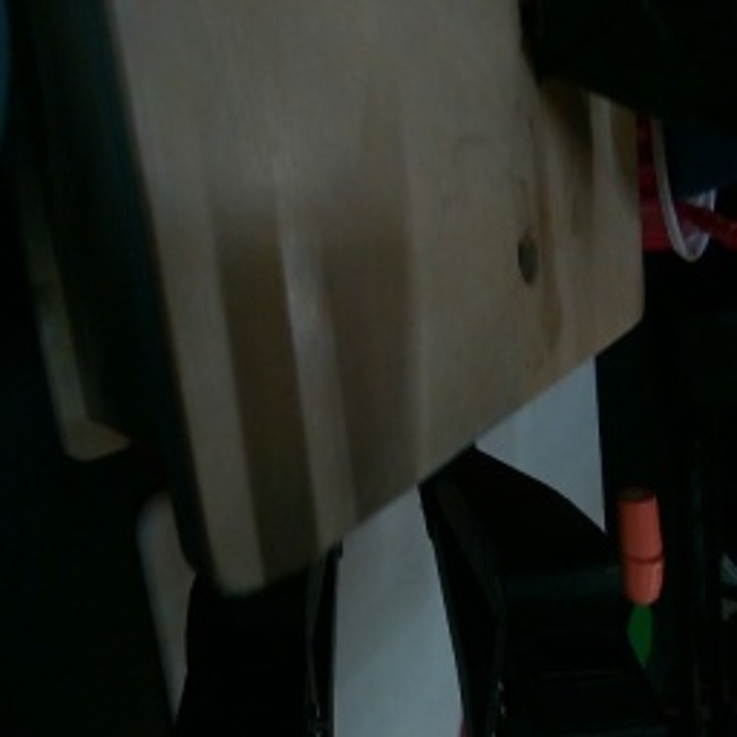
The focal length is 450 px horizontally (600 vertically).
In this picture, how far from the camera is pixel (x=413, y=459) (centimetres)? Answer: Roughly 6.6 cm
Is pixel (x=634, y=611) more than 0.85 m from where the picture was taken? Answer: No
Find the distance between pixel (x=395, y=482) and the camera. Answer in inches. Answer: Roughly 2.5 in
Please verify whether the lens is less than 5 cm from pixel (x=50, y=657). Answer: No
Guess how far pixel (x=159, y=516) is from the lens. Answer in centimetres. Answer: Roughly 12.6 cm
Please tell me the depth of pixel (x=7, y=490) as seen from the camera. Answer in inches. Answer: Roughly 4.1 in
